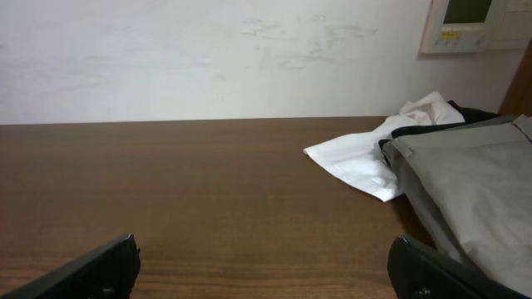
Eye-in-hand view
After going 26 cm forward, am I still short of the khaki garment located at (477, 195)? Answer in JSON. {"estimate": false}
Must the end effector translate rightward to align with the khaki garment located at (477, 195)? Answer in JSON. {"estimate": true}
